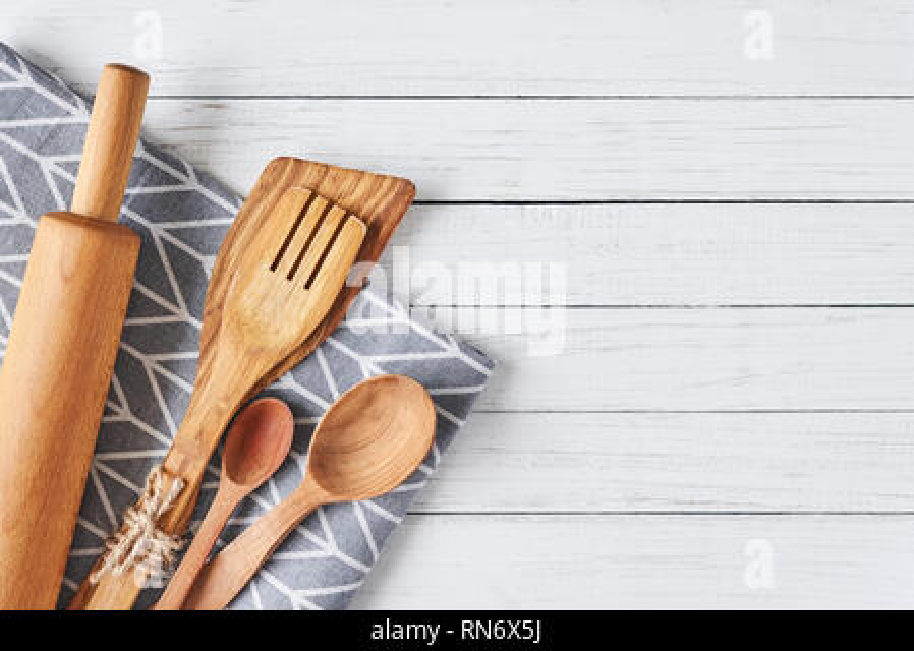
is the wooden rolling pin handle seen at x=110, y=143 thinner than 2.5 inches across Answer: yes
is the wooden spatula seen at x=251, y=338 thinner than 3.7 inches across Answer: yes
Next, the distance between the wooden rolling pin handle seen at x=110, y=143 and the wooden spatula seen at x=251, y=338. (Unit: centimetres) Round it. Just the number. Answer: 13
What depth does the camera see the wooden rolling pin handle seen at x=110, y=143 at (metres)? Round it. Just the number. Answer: 0.72
